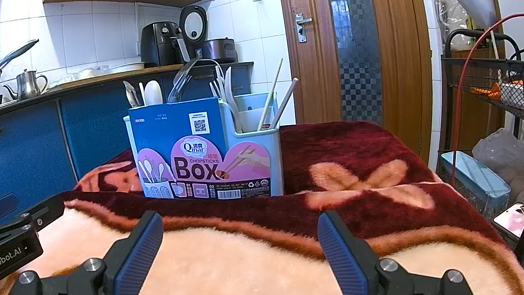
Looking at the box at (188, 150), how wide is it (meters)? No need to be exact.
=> About 0.11 m, judging by the image.
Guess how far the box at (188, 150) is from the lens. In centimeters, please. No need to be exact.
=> Somewhere near 28 cm.
